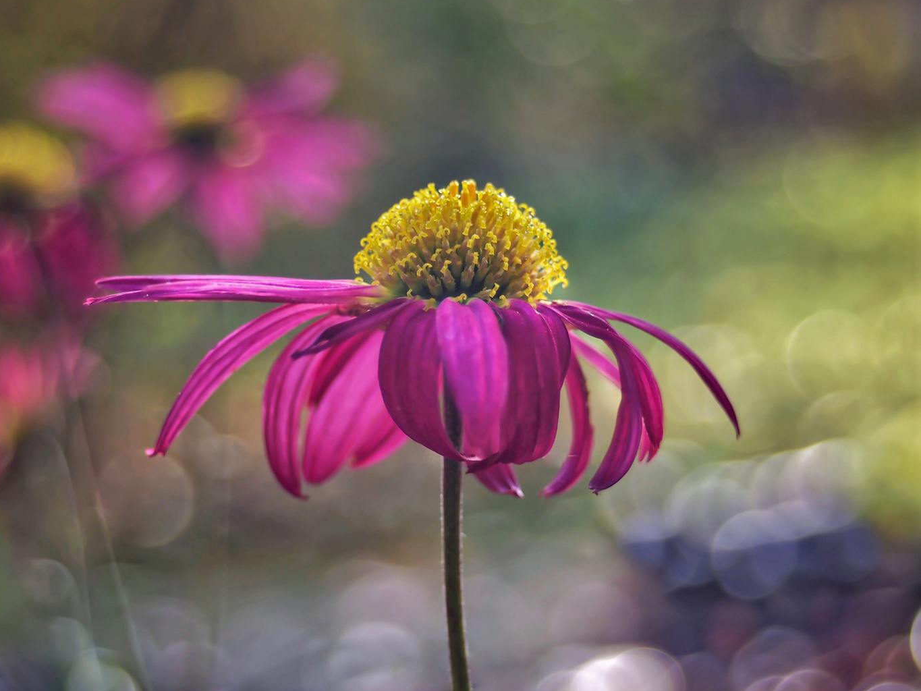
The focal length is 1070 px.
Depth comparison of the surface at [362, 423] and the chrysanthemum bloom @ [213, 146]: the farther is the chrysanthemum bloom @ [213, 146].
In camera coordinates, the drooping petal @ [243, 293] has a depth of 4in.
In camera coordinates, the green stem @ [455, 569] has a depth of 4in.
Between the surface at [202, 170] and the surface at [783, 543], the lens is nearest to the surface at [202, 170].
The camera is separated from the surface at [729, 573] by 10in.
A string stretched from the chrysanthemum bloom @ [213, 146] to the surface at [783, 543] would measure 7in.
